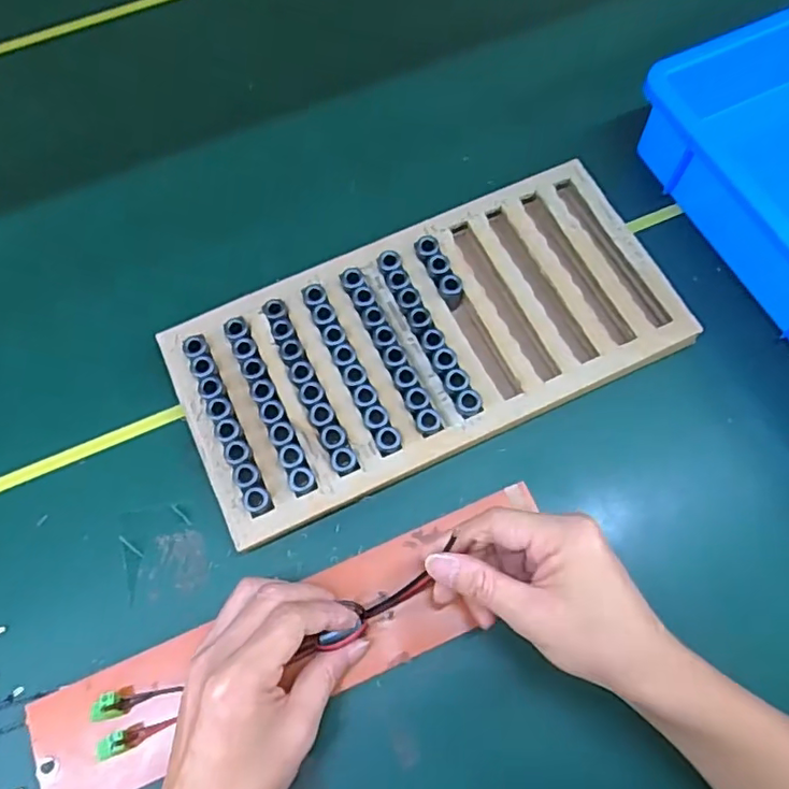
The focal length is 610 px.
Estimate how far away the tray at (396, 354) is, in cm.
46.1
